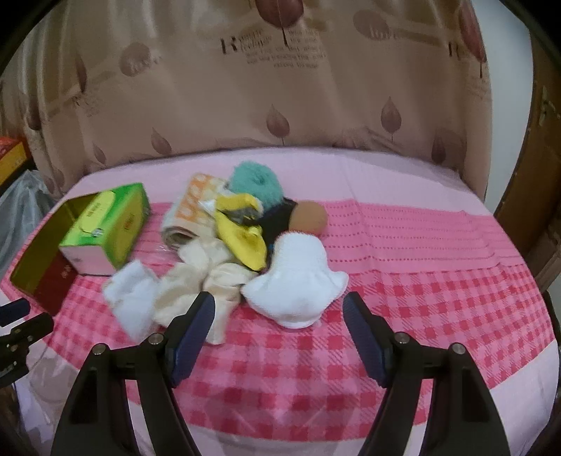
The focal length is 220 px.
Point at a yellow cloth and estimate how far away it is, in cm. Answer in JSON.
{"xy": [246, 242], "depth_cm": 19.0}
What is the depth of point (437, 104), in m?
0.315
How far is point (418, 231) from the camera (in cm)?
24.9
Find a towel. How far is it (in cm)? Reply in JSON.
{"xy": [186, 220], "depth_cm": 20.2}
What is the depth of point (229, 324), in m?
0.173
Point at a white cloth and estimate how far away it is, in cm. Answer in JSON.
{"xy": [298, 287], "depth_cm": 16.0}
